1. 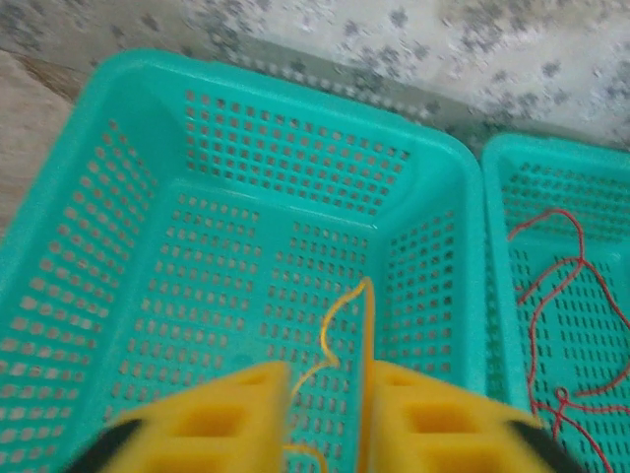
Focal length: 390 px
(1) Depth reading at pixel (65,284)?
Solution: 22.1 centimeters
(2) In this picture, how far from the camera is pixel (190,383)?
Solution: 27.4 centimeters
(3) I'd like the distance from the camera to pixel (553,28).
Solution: 24.5 centimeters
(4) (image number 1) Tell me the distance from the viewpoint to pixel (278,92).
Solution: 25.9 centimeters
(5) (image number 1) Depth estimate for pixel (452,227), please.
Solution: 26.7 centimeters
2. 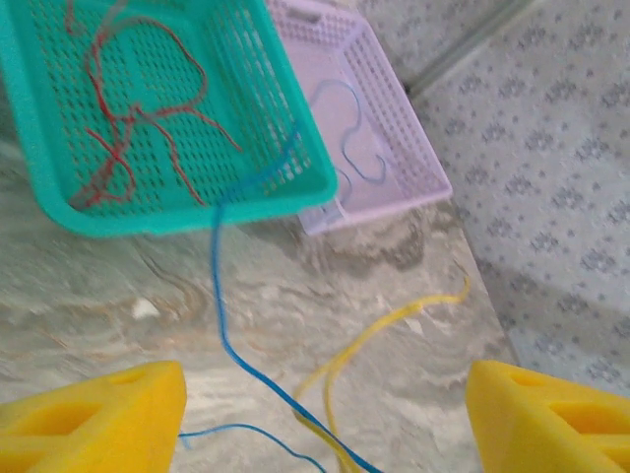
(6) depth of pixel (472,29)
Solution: 74.5 centimeters
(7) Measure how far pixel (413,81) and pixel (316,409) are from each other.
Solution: 72.2 centimeters
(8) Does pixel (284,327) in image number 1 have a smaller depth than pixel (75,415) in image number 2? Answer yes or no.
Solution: no
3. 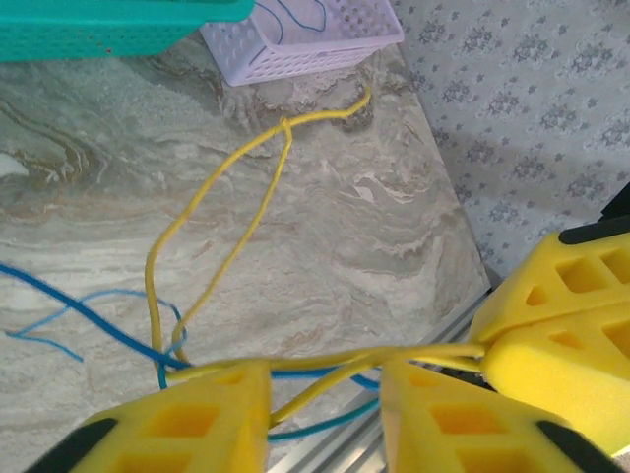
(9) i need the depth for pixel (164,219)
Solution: 32.2 centimeters
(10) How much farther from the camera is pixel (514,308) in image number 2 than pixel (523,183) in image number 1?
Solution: 42.1 centimeters
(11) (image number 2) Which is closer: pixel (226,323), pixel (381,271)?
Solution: pixel (226,323)
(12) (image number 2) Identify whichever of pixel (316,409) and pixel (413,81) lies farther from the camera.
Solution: pixel (413,81)
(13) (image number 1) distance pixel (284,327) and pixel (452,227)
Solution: 14.7 centimeters
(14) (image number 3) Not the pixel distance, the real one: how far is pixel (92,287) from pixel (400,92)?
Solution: 53.0 centimeters
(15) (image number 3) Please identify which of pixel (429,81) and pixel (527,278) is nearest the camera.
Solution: pixel (527,278)
